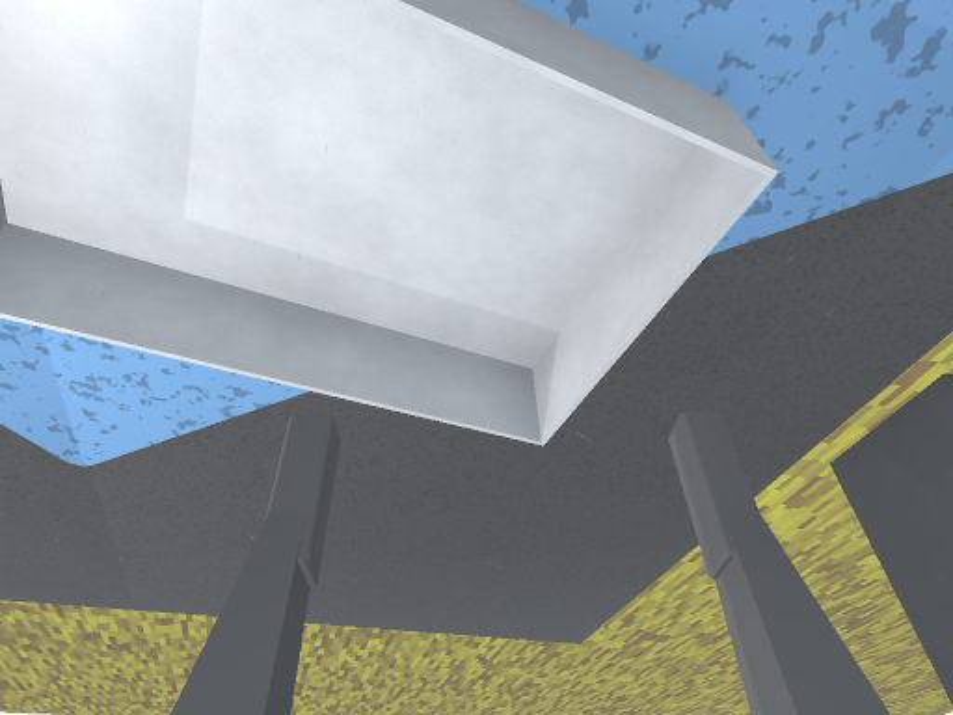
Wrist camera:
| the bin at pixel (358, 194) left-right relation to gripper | left |
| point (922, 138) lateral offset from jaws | 19.8 cm right |
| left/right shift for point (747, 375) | 17.3 cm right |
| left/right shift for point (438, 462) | 3.1 cm left |
